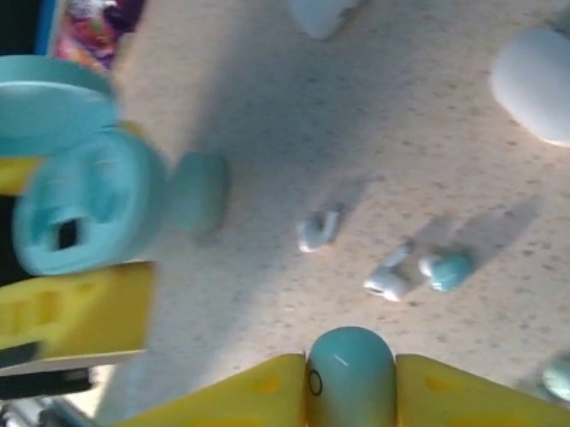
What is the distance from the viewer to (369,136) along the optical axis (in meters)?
0.330

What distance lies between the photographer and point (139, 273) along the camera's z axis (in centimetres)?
17.7

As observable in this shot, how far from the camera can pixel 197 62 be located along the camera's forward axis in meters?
0.465

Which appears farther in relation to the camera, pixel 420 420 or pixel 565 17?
pixel 565 17

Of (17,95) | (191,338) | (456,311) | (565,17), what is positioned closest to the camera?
(17,95)

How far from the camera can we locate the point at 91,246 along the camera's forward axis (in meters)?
0.160

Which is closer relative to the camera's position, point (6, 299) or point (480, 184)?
point (6, 299)

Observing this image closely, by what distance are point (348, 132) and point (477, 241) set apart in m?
0.110

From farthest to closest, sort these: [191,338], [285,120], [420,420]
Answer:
[191,338] → [285,120] → [420,420]

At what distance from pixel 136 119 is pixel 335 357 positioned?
0.479 meters

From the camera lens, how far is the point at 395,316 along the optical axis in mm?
309

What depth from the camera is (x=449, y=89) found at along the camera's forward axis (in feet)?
0.960

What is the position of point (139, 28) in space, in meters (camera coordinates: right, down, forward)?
(-0.139, -0.178, 0.539)

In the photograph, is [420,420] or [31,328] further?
[31,328]

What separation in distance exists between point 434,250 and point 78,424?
416mm

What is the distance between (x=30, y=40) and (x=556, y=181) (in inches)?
27.77

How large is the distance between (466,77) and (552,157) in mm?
66

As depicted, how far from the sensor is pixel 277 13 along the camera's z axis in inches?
15.65

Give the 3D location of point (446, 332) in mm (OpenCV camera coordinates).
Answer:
(84, 62, 286)

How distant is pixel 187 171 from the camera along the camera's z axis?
1.375ft

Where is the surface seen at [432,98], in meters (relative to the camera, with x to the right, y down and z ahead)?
(0.082, -0.064, 0.300)

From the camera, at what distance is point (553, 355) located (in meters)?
0.246

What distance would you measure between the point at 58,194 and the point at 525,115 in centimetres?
19.0
